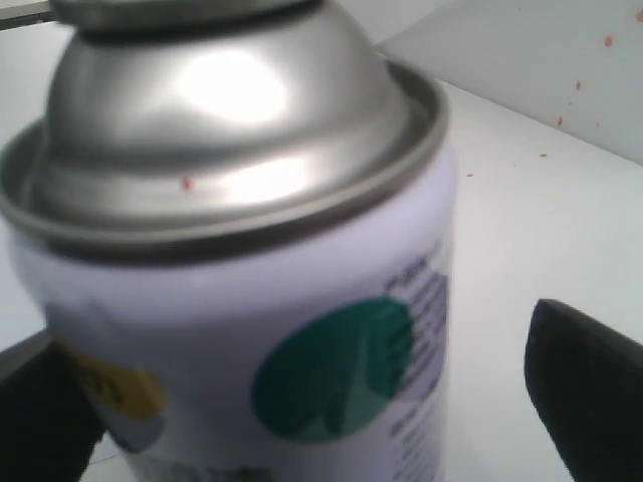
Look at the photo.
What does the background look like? It is a plain, pale grey-white surface with a few small reddish-brown specks.
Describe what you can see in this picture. A spray can with a silver metal top and a whitish label fills much of the view, and it looks blurry because it is so close. The label has a green oval and a yellow patch on it. Dark gripper fingers show at the left and right edges, and the background is pale with a few small reddish specks.
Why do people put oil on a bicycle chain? Oil cuts down friction and helps keep the chain from rusting, so it runs smoothly and lasts longer.
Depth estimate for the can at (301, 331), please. Approximately 5.0 centimetres
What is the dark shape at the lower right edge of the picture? It looks like one of the gripper's black fingers.
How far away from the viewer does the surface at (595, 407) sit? Approximately 8.5 centimetres
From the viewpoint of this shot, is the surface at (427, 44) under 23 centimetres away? No
